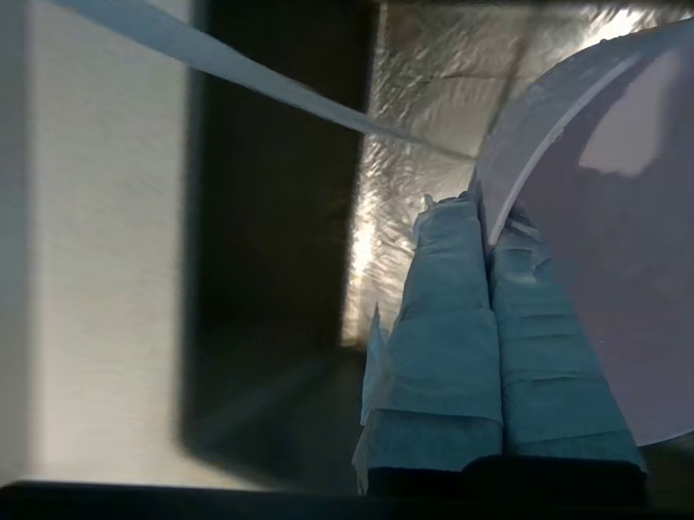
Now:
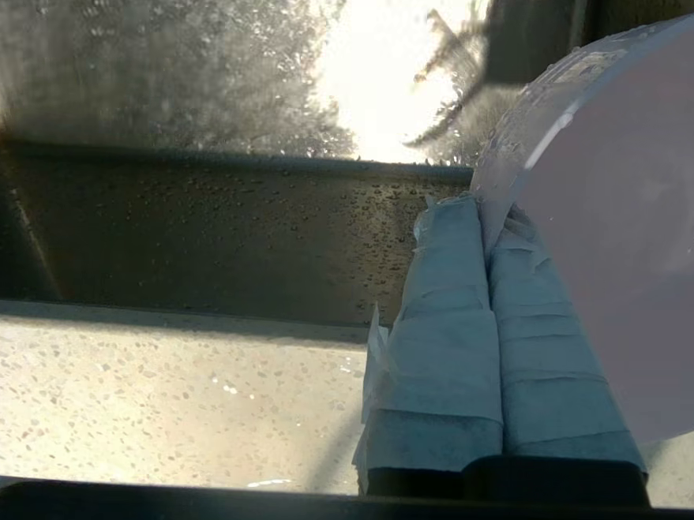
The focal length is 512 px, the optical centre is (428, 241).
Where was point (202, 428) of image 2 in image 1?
out of view
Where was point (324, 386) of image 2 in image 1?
out of view
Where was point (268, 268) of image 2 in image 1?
out of view
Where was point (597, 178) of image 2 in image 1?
out of view
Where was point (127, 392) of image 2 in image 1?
out of view
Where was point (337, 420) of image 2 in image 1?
out of view
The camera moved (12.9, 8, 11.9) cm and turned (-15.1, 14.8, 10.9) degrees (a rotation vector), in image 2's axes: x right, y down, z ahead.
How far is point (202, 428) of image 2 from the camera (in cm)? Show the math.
Same point in image 1: out of view, so can't triangulate
Estimated depth ≈ 24.1 cm
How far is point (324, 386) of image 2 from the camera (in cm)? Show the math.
Same point in image 1: out of view, so can't triangulate
Estimated depth ≈ 22.6 cm
